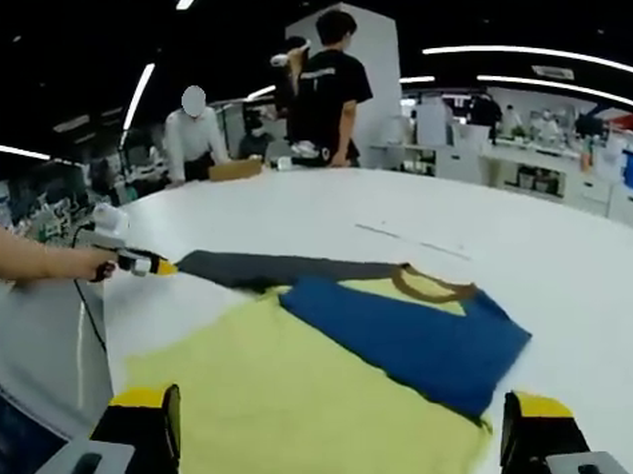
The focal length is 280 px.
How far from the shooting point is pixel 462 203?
2.512 feet

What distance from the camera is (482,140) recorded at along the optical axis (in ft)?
6.912

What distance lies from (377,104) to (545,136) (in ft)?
12.209

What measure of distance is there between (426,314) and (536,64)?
627.7cm

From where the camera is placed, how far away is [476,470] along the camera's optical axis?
0.140 m

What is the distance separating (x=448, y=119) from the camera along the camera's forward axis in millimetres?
2273

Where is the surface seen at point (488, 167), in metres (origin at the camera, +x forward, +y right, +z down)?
(2.262, 1.591, -0.690)

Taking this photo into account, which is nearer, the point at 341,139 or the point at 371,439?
the point at 371,439

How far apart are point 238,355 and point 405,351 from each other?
0.634 feet

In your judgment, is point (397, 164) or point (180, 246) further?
point (397, 164)

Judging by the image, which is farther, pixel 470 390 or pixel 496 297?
pixel 496 297

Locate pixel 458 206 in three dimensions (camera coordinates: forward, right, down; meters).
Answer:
(0.741, 0.406, -0.095)

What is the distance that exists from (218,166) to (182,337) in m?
1.385

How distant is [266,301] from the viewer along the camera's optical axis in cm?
40.9

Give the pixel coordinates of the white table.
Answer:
(589, 278)

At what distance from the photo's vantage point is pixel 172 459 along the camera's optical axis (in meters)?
0.060

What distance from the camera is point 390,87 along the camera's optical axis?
3026mm

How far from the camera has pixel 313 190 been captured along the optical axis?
3.454 feet

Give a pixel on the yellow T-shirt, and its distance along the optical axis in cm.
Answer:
[295,431], 20.9 cm
